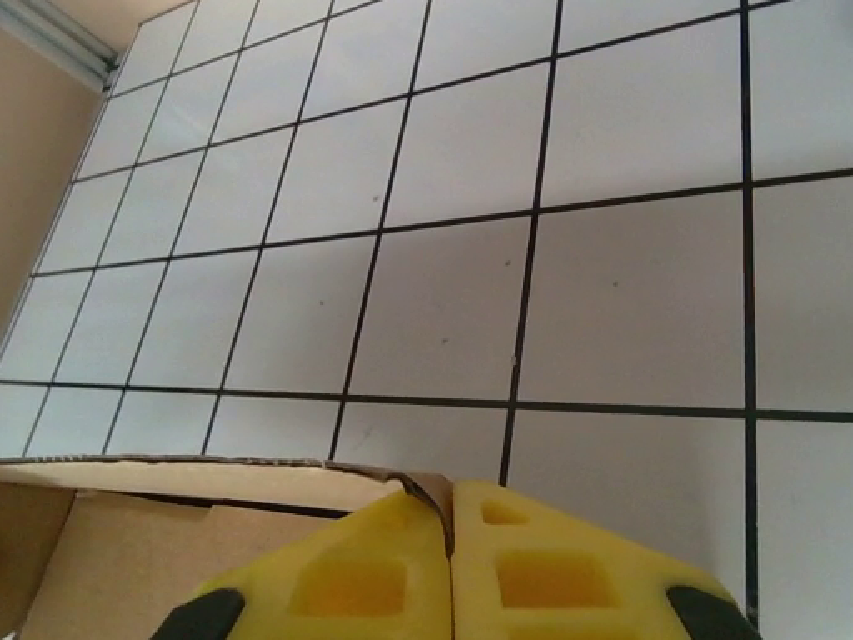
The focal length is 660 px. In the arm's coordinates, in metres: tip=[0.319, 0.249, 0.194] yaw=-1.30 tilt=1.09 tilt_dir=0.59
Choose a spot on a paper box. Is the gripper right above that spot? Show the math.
Paper box: at (135, 517)
Going straight down, the gripper lands at: (722, 605)
Error right in the picture ≈ -0.109 m
Error up in the picture ≈ 0.017 m
Picture right, in the arm's axes = (cos(yaw), sin(yaw)) = (cos(-1.30), sin(-1.30)) = (0.267, -0.964)
Picture up, in the arm's axes = (-sin(yaw), cos(yaw)) = (0.964, 0.267)
Move = error right × picture right + error up × picture up = -0.109 × (0.267, -0.964) + 0.017 × (0.964, 0.267) = (-0.013, 0.110) m
Goal = tip + move = (0.319, 0.249) + (-0.013, 0.110) = (0.306, 0.359) m
Length of the move = √((-0.013)² + 0.110²) = 0.111 m
Lined up (within 0.02 m)? 0.111 ≥ 0.02, so no
